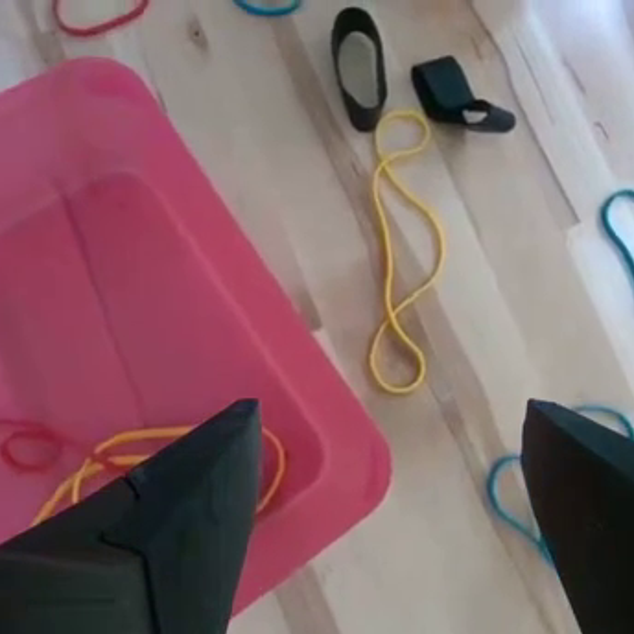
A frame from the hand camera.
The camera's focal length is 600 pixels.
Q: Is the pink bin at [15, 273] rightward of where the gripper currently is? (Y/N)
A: N
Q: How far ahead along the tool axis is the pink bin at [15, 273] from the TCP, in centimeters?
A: approximately 14.9 cm
